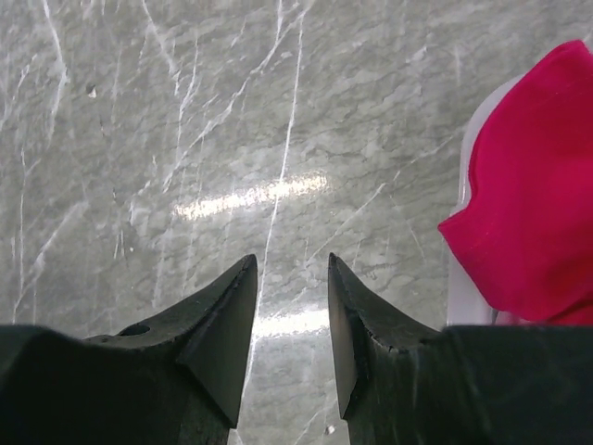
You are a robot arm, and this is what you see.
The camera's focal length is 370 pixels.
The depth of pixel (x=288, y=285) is 31 cm.
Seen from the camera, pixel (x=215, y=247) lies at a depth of 33 cm.
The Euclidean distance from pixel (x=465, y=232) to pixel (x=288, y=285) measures 18 cm.
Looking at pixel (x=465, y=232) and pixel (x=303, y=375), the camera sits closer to pixel (x=465, y=232).
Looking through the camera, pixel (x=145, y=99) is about 34 cm away.
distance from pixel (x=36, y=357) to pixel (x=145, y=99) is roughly 36 cm
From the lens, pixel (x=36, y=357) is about 3 cm away.
